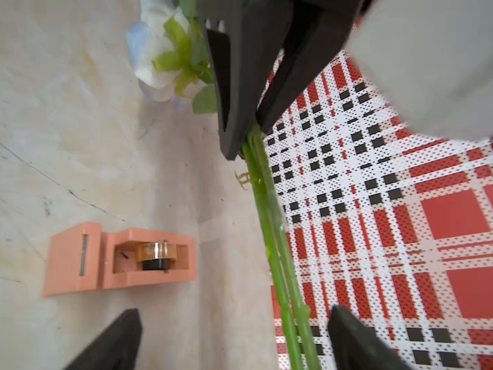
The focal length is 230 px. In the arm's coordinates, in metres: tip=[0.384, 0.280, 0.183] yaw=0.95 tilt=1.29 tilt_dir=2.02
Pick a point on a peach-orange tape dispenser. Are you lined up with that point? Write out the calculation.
Peach-orange tape dispenser: pixel (116, 258)
Where the gripper would land, going straight down: (41, 333)
Error right in the image ≈ 0.025 m
Error up in the image ≈ 0.056 m
Image right, in the arm's axes = (cos(yaw), sin(yaw)) = (cos(0.95), sin(0.95)) = (0.582, 0.813)
Image up, in the arm's axes = (-sin(yaw), cos(yaw)) = (-0.813, 0.582)
Move = error right × image right + error up × image up = 0.025 × (0.582, 0.813) + 0.056 × (-0.813, 0.582) = (-0.031, 0.053) m
Goal = tip + move = (0.384, 0.280) + (-0.031, 0.053) = (0.353, 0.333) m
Length of the move = √((-0.031)² + 0.053²) = 0.061 m
Lined up (within 0.02 m)? 0.061 ≥ 0.02, so no
